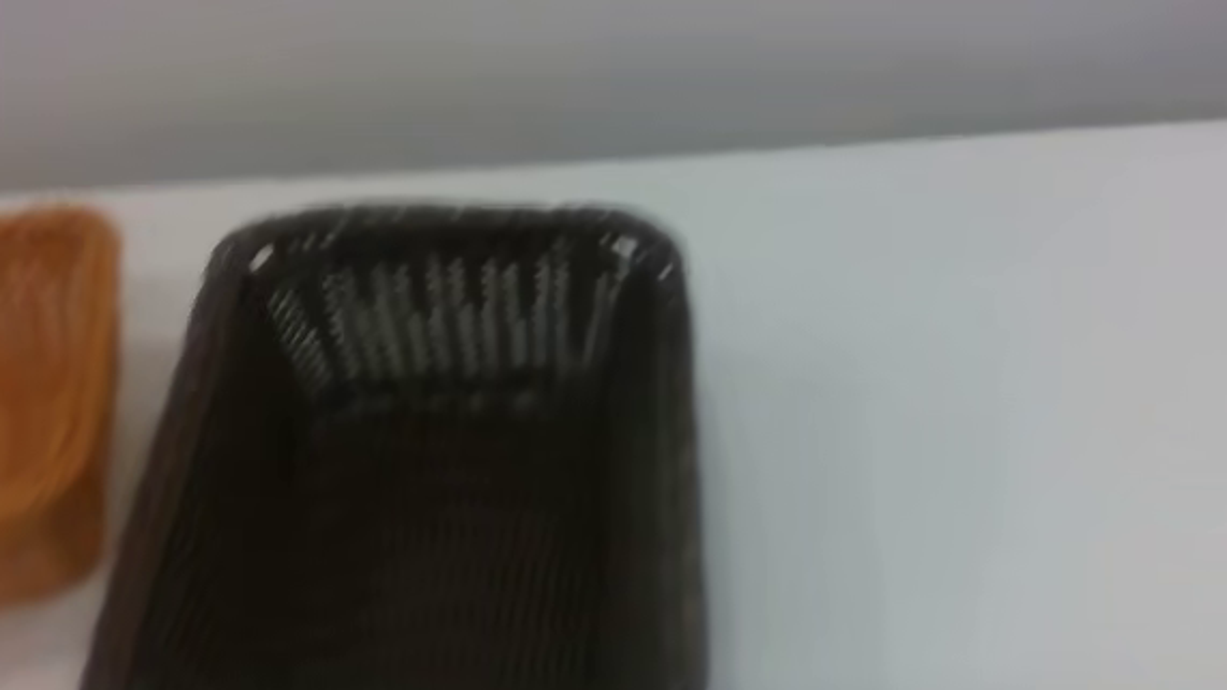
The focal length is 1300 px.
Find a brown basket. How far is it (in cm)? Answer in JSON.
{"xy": [24, 284], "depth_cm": 61.5}
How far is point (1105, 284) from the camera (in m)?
0.662
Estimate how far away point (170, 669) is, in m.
0.452
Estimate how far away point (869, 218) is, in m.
0.709
